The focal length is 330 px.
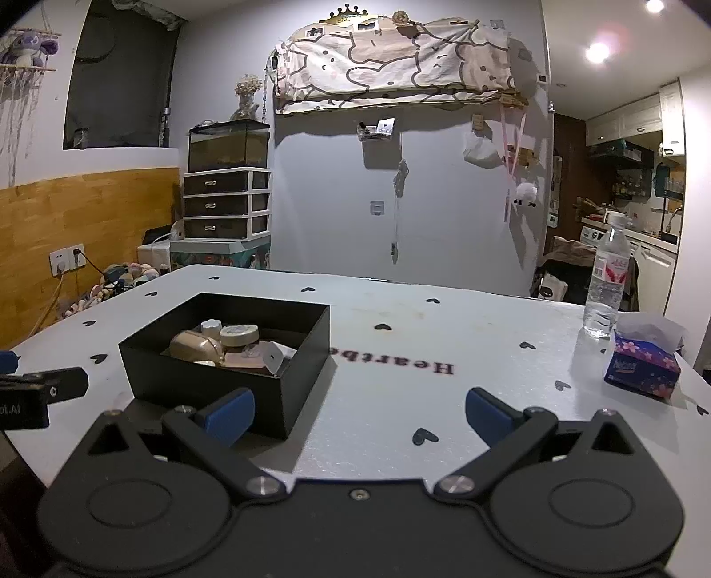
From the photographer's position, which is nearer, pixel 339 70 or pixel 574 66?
pixel 339 70

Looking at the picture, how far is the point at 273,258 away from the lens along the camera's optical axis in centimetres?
143.8

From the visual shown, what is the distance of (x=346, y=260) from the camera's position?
1368 mm

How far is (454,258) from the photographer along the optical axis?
4.146 feet

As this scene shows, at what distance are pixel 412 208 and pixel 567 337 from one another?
2.878 feet

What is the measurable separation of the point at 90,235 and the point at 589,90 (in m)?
3.265

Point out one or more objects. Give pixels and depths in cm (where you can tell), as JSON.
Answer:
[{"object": "purple tissue pack", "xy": [645, 365], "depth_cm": 31.9}, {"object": "water bottle", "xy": [607, 285]}, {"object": "box", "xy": [213, 383], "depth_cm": 25.9}]

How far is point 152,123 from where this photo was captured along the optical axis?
120.3 centimetres

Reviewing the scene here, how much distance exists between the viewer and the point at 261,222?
129.7cm

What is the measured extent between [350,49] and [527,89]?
71.6 centimetres

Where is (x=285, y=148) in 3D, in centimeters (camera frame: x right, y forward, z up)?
(-33.2, 126.3, 67.9)

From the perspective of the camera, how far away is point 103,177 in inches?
37.39

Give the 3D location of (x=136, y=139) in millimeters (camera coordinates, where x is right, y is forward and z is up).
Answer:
(-1074, 1137, 795)

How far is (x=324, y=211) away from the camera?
4.351 feet

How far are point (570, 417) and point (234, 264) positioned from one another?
116.2 cm

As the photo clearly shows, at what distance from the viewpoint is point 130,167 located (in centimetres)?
108.8

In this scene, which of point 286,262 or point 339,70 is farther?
point 286,262

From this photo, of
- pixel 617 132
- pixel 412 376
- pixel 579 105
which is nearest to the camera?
pixel 412 376
